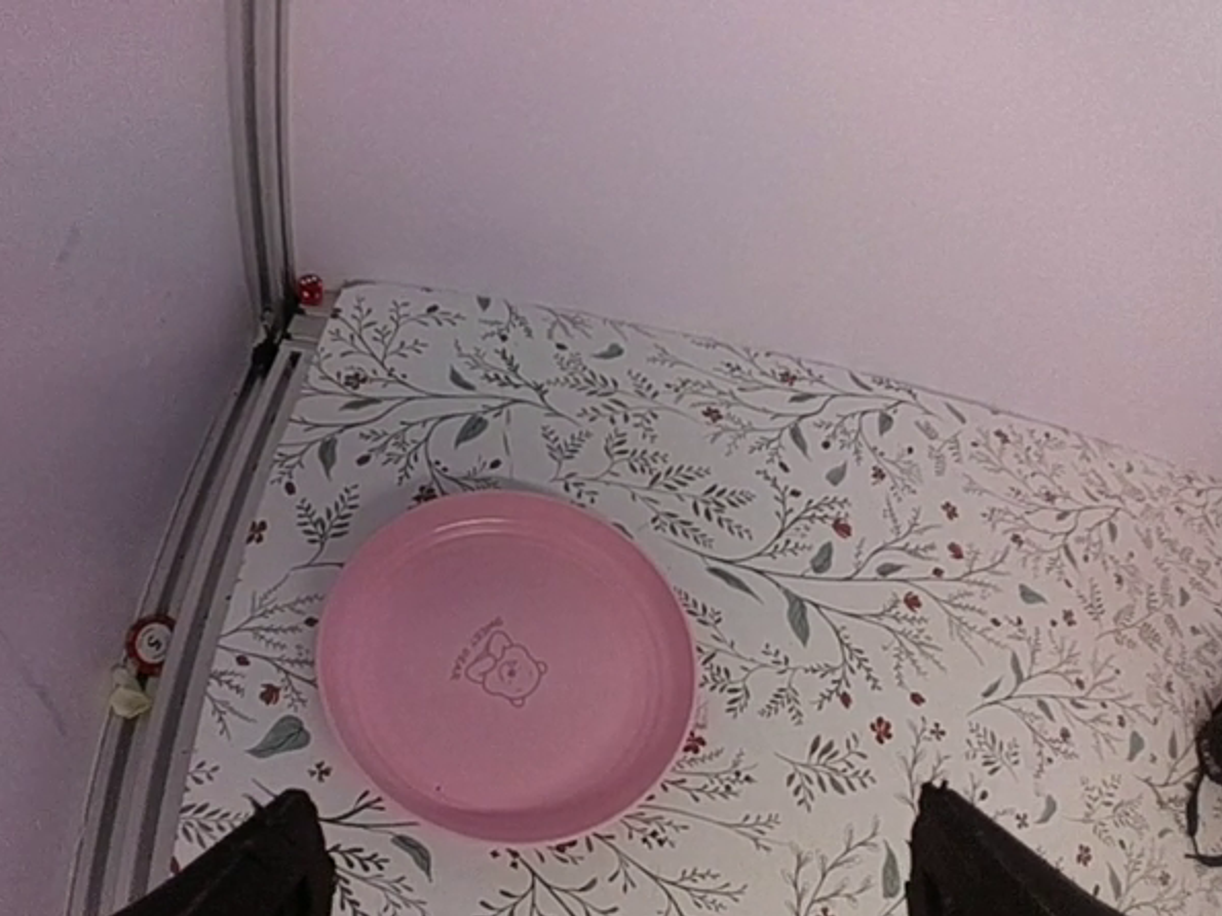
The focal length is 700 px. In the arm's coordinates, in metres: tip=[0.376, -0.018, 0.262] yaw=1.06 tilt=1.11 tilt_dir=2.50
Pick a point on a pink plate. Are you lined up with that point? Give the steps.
Pink plate: pixel (506, 656)
Where the gripper would land if lowered straight down: (484, 904)
Offset right in the picture: about 0.003 m
Offset up in the picture: about 0.132 m
Picture right, in the arm's axes = (cos(yaw), sin(yaw)) = (cos(1.06), sin(1.06)) = (0.489, 0.872)
Picture up, in the arm's axes = (-sin(yaw), cos(yaw)) = (-0.872, 0.489)
Move = offset right * picture right + offset up * picture up = 0.003 * (0.489, 0.872) + 0.132 * (-0.872, 0.489) = (-0.114, 0.067) m
Goal = tip + move = (0.376, -0.018) + (-0.114, 0.067) = (0.262, 0.049) m
Distance to move = sqrt((-0.114)^2 + 0.067^2) = 0.132 m
Lined up (within 0.02 m)? 0.132 >= 0.02, so no
